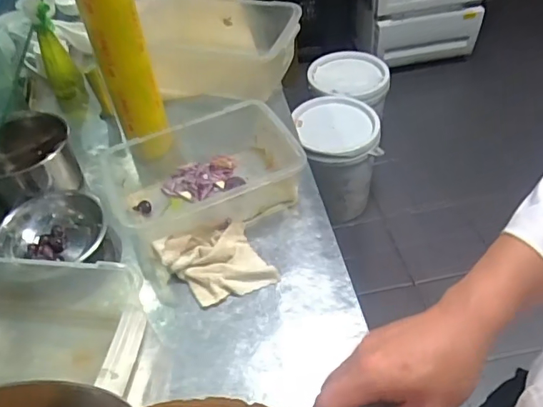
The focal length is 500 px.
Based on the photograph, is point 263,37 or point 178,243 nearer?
point 178,243

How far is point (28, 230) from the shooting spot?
2.689 feet

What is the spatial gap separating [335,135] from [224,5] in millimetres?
613

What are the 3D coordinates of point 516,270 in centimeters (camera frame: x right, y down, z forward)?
(18.8, 5.2, 38.6)

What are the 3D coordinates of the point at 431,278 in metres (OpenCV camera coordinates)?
(0.524, 0.246, 1.646)

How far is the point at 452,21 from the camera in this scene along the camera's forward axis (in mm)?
2241

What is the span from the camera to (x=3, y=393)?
1.476 ft

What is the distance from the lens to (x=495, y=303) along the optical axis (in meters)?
0.375

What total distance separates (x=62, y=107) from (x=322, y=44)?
162.0cm

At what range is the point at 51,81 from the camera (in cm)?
111.4

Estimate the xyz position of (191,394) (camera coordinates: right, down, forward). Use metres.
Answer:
(-0.105, 0.249, 0.656)

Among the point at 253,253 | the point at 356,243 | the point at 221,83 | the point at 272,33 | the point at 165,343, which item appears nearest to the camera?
the point at 165,343

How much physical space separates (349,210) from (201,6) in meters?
0.917

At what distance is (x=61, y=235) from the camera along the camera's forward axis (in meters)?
0.844

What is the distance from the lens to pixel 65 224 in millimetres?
850

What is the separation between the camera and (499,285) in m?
0.382

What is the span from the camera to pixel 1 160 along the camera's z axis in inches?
36.93

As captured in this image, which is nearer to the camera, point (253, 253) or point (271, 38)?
point (253, 253)

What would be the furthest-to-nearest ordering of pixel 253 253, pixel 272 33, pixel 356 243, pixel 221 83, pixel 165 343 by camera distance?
pixel 356 243 → pixel 272 33 → pixel 221 83 → pixel 253 253 → pixel 165 343

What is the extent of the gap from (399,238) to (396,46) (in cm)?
91.9

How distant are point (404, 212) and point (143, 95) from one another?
1.180m

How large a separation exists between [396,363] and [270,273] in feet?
1.359

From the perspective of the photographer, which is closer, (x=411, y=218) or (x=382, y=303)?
(x=382, y=303)
